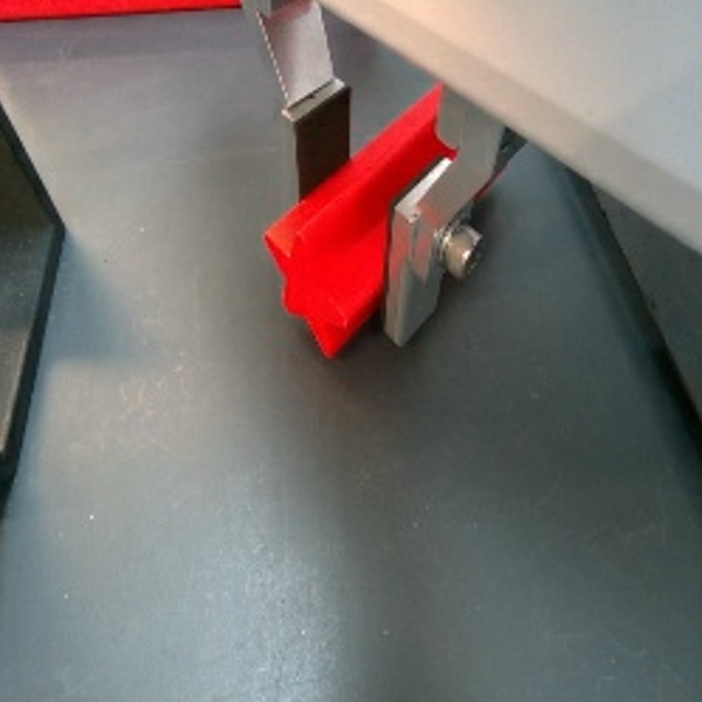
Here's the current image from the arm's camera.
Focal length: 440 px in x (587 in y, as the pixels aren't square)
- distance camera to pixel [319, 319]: 0.137 m
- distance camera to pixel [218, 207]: 0.177 m
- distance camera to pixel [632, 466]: 0.133 m
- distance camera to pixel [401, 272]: 0.125 m
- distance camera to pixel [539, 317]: 0.156 m
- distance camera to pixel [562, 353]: 0.150 m
